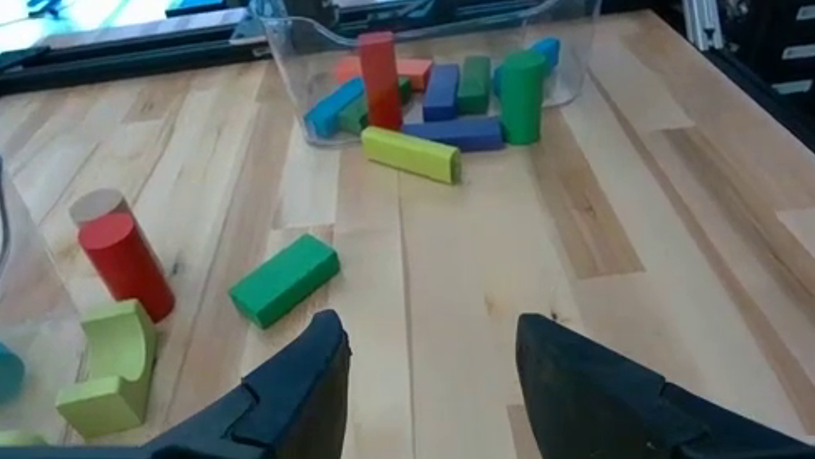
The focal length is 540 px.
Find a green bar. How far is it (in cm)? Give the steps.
Pixel: (523, 69)
Opposite edges: (523, 50), (523, 143)
Apparent size = 143 − 50 = 93 px
Actual size ≈ 6.5 cm
Distance from the camera = focal length × actual size / apparent size = 540 × 6.5 / 93 = 37.7 cm
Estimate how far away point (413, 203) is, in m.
0.363
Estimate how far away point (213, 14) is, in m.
0.690
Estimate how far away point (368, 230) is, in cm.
35.0
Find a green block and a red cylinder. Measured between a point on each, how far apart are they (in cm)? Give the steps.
Green block: pixel (298, 270), depth ≈ 30.9 cm
Red cylinder: pixel (108, 235), depth ≈ 28.1 cm
Offset in the image plane ≈ 9.7 cm
Depth offset = 30.9 − 28.1 = 2.8 cm
Straight-line distance = √(offset in the image plane² + depth offset²) = √(9.7² + 2.8²) = 10.1 cm
